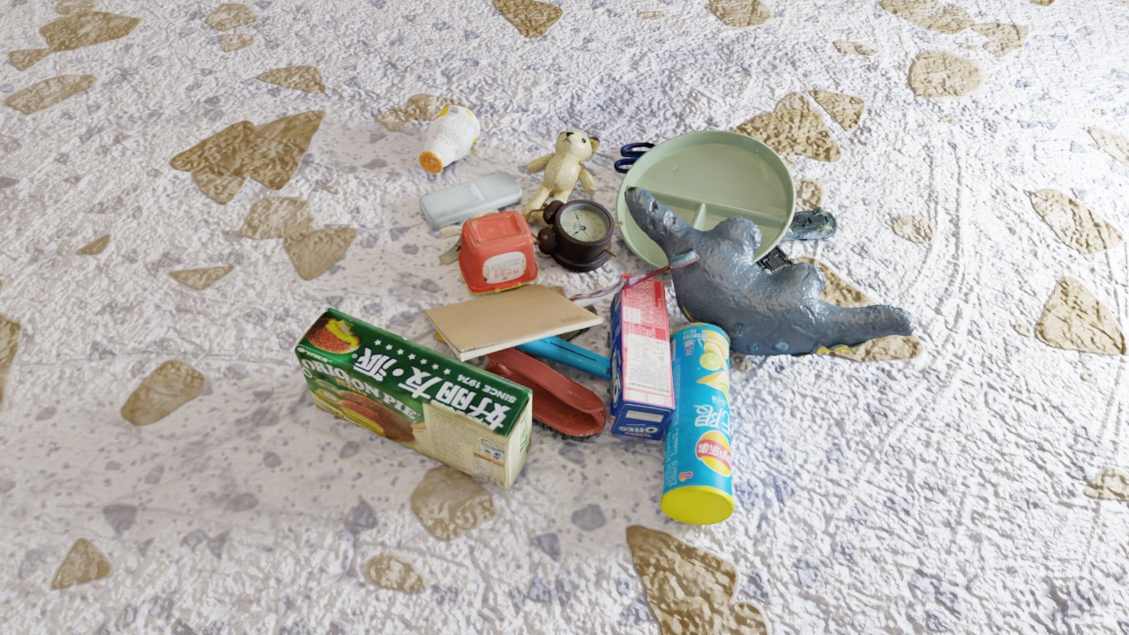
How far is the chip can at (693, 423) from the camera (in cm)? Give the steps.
Edge pixels: (698, 322), (696, 524)
Real span parallel to the image plane ~ 21.2 cm
Apparent span = sqrt((698 - 696)**2 + (524 - 322)**2) = 202 px
Focal length ~ 810 px
Depth = focal length * real span / apparent span = 810 * 21.2 / 202 = 85.0 cm
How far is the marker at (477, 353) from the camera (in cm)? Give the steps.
Edge pixels: (434, 331), (522, 343)
Real span parallel to the image plane ~ 10.3 cm
Apparent span = sqrt((522 - 434)**2 + (343 - 331)**2) = 89 px
Depth = focal length * real span / apparent span = 810 * 10.3 / 89 = 93.7 cm
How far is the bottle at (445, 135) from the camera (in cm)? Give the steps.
Edge pixels: (472, 112), (422, 168)
Real span parallel to the image plane ~ 10.4 cm
Apparent span = sqrt((472 - 422)**2 + (168 - 112)**2) = 75 px
Depth = focal length * real span / apparent span = 810 * 10.4 / 75 = 112.3 cm
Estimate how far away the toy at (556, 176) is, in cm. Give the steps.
Edge pixels: (596, 137), (528, 221)
Real span parallel to the image plane ~ 14.6 cm
Apparent span = sqrt((596 - 528)**2 + (221 - 137)**2) = 108 px
Depth = focal length * real span / apparent span = 810 * 14.6 / 108 = 109.5 cm
